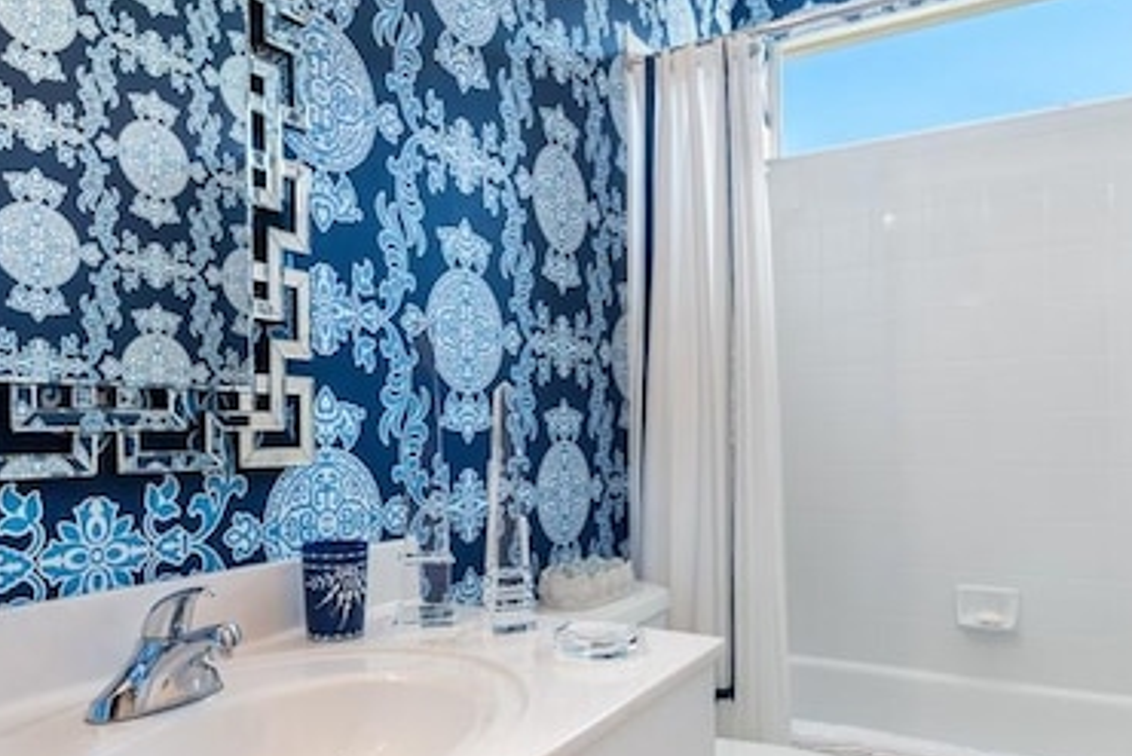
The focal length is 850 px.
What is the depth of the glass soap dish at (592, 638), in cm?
113.3
